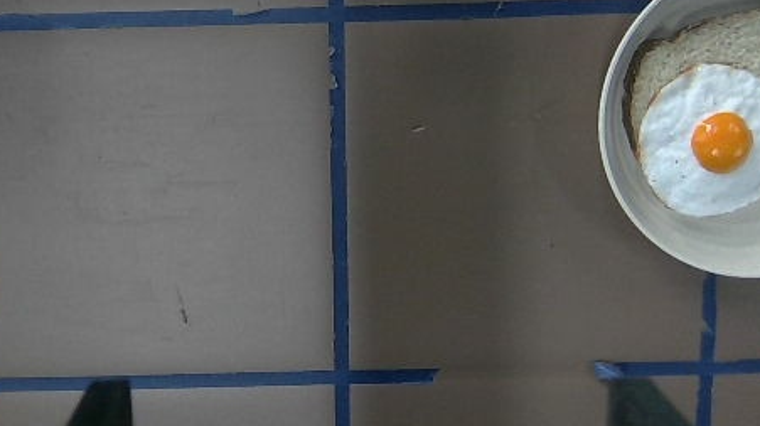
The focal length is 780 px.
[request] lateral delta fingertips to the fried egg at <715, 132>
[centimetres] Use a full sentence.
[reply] For the fingers to line up with the fried egg at <715, 132>, the hand should shift 22.7 cm right.
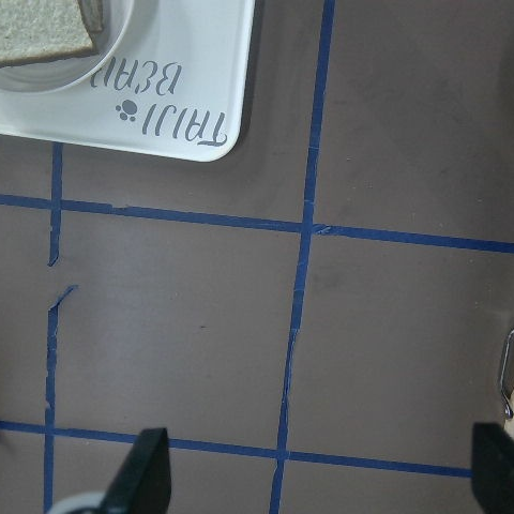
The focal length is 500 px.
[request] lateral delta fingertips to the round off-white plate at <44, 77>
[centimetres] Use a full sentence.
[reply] For the fingers to line up with the round off-white plate at <44, 77>, the hand should shift 23.5 cm left.
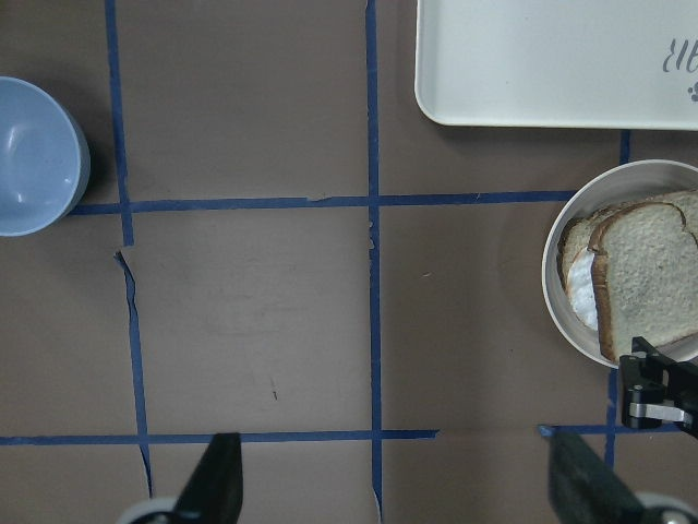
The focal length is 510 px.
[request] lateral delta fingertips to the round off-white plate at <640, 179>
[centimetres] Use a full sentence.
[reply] For the fingers to line up with the round off-white plate at <640, 179>, the hand should shift 25.4 cm right.
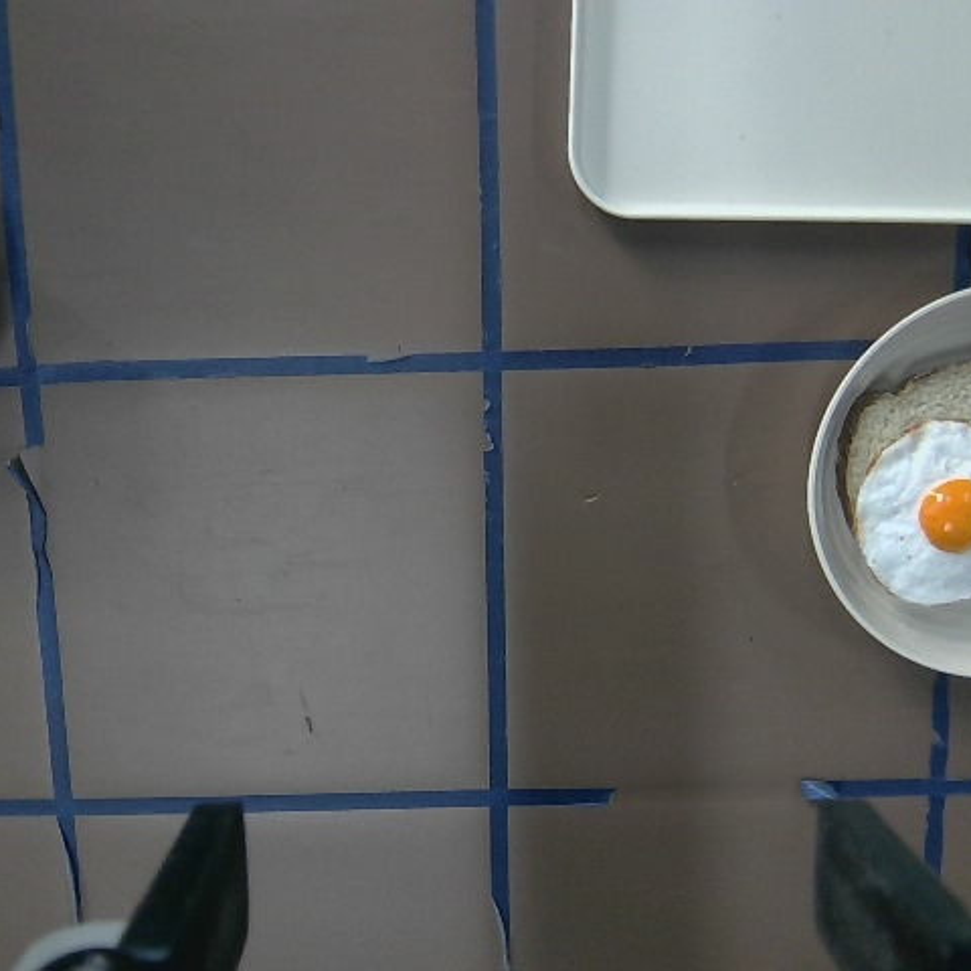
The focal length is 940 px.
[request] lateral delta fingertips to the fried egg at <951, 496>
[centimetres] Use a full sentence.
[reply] For the fingers to line up with the fried egg at <951, 496>, the hand should shift 23.0 cm right.
